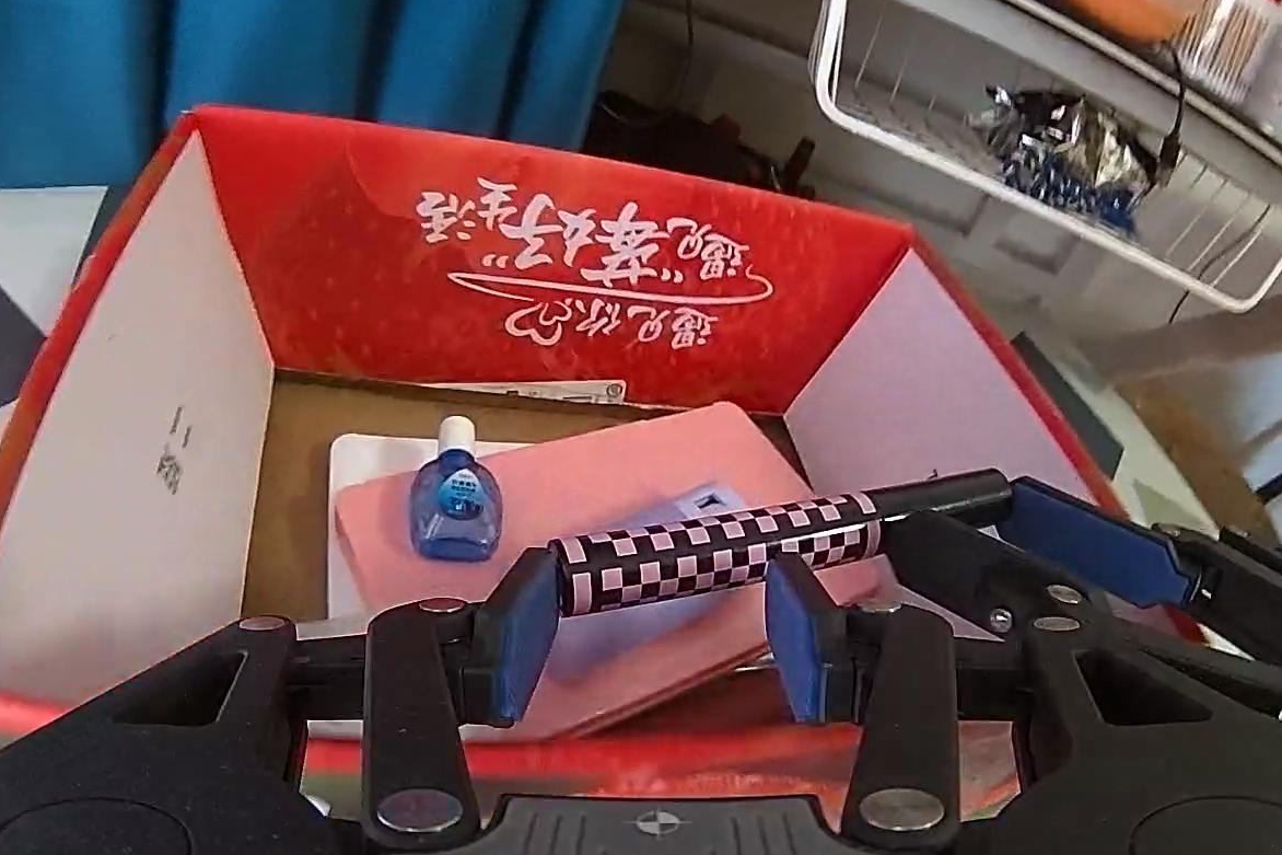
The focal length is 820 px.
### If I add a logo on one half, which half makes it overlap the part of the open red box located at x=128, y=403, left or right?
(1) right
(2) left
(2)

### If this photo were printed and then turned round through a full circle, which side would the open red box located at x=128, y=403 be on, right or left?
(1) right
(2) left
(2)

